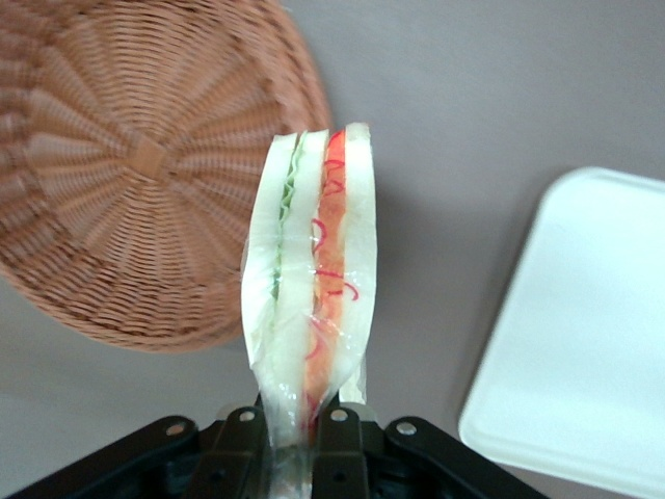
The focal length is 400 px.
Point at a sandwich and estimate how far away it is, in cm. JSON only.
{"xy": [312, 281], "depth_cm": 14.1}
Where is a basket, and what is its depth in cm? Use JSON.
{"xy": [125, 176], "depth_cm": 32.0}
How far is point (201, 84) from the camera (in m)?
0.291
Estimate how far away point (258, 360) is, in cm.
13.2
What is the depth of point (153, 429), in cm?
10.9
